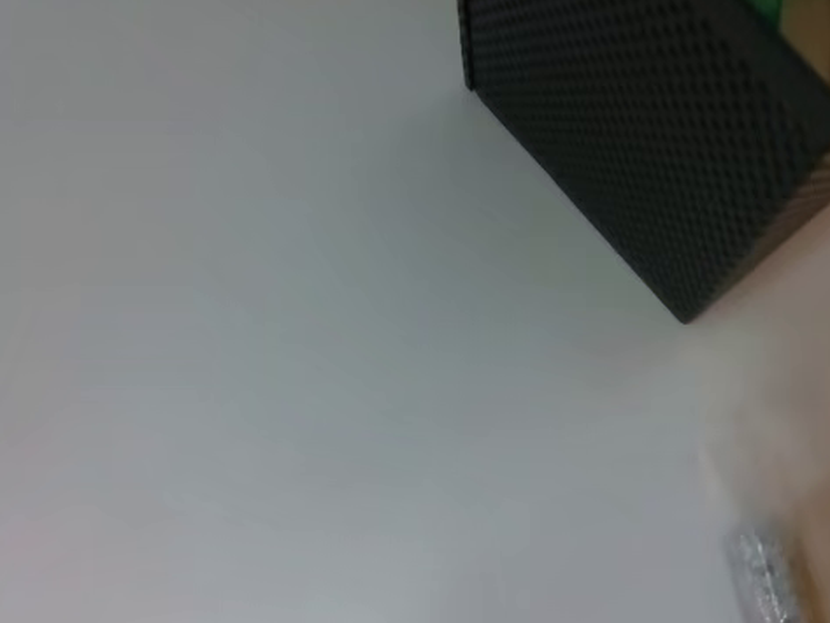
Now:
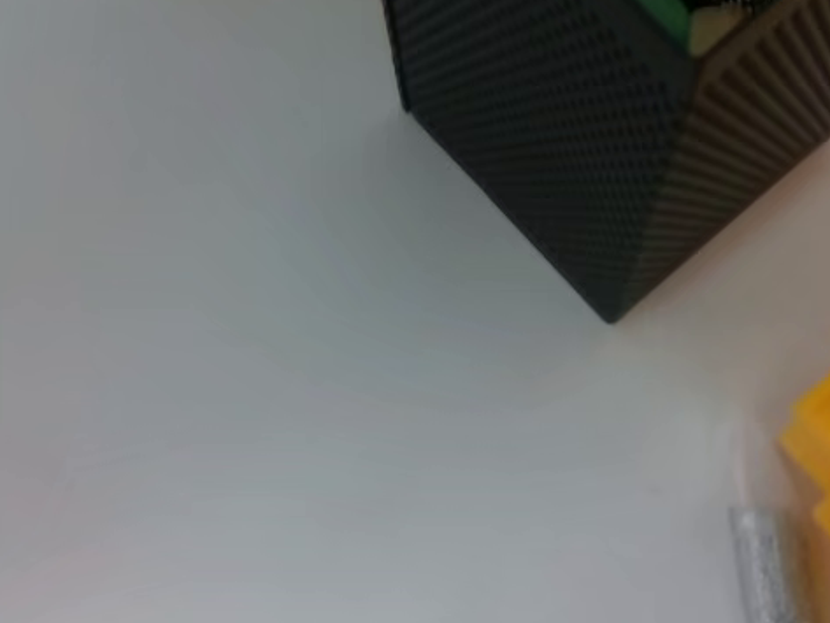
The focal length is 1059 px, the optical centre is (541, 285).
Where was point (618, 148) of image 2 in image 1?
[729, 172]
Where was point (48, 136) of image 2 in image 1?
[91, 111]
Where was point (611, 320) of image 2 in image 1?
[686, 320]
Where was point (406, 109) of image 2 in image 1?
[470, 88]
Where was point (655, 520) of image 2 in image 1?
[731, 534]
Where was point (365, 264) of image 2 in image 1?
[428, 255]
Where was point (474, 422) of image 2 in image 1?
[543, 426]
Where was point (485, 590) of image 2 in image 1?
[554, 604]
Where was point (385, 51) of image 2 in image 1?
[447, 22]
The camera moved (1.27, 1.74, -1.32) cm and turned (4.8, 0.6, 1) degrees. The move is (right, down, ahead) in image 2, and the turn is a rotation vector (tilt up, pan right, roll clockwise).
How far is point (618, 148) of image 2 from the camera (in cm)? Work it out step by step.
Match in image 1: (729, 172)
Lens distortion: small
Corrected for the turn = (729, 172) rotated by (-4.8, -0.6, -1) degrees = (715, 258)
Disparity in y = 258 - 148 = 110 px
Pixels from centre = 258 - 285 = -27 px
Depth = (focal length × move down - pixels from centre × move ahead) / disparity = (1059 × 1.74 - (-27) × (-1.32)) / 110 = (1842.66 - 35.64) / 110 = 1807.02 / 110 = 16.4 cm
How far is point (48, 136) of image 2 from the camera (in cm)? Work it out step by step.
Match in image 1: (91, 111)
Lens distortion: small
Corrected for the turn = (91, 111) rotated by (-4.8, -0.6, -1) degrees = (80, 208)
Disparity in y = 208 - 136 = 72 px
Pixels from centre = 208 - 285 = -77 px
Depth = (focal length × move down - pixels from centre × move ahead) / disparity = (1059 × 1.74 - (-77) × (-1.32)) / 72 = (1842.66 - 101.64) / 72 = 1741.02 / 72 = 24.2 cm
